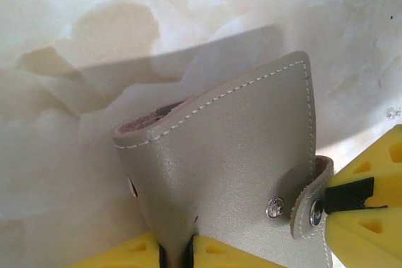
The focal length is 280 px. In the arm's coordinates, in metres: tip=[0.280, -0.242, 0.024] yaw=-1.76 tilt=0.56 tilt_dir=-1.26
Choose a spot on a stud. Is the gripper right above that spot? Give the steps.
Stud: pixel (274, 207)
Spot straight below the gripper: (178, 248)
Offset right in the image ≈ 0.034 m
Offset up in the image ≈ 0.012 m
Image right, in the arm's axes = (cos(yaw), sin(yaw)) = (cos(-1.76), sin(-1.76)) = (-0.188, -0.982)
Image up, in the arm's axes = (-sin(yaw), cos(yaw)) = (0.982, -0.188)
Move = offset right × image right + offset up × image up = 0.034 × (-0.188, -0.982) + 0.012 × (0.982, -0.188) = (0.005, -0.036) m
Goal = tip + move = (0.280, -0.242) + (0.005, -0.036) = (0.285, -0.278) m
Distance to move = √(0.005² + (-0.036)²) = 0.036 m
Lined up (within 0.02 m)? 0.036 ≥ 0.02, so no
